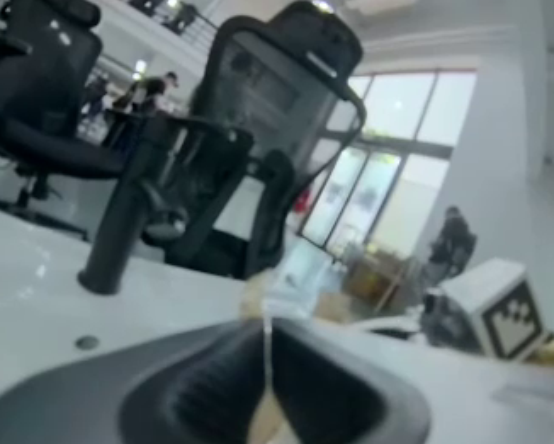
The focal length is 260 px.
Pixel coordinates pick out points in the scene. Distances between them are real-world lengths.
Prompt: How far apart, point to point, are the point at (x=408, y=162) and the point at (x=223, y=254)?
Response: Approximately 442.6 centimetres.

Prompt: How far apart, point to point, are the point at (x=466, y=31) and the point at (x=107, y=55)?
Response: Approximately 669.0 centimetres.

Prompt: How far apart, point to point, are the point at (x=308, y=182) and the point at (x=213, y=208)?
Response: Approximately 32.4 centimetres.

Prompt: I'd like the distance from the camera to the point at (x=213, y=208).
Response: Roughly 63.2 centimetres from the viewpoint.

